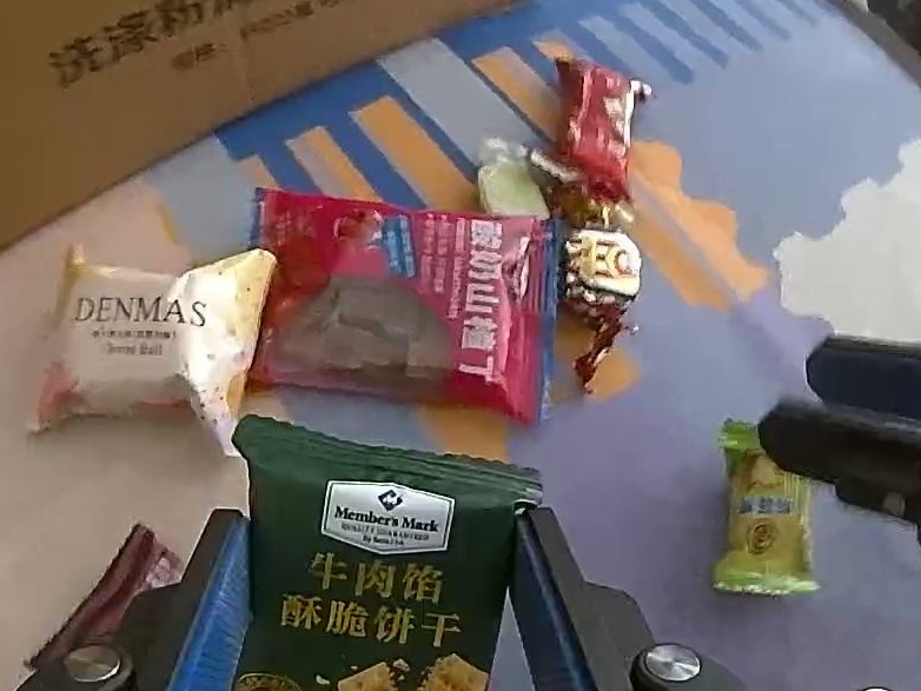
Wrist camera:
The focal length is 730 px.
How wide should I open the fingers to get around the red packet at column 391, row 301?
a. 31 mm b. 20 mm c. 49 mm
c
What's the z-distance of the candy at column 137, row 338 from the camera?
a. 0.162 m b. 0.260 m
a
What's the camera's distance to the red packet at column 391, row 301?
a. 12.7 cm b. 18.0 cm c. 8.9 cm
b
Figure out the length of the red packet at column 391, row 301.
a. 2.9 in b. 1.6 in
a
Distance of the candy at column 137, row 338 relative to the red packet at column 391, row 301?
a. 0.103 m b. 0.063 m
b
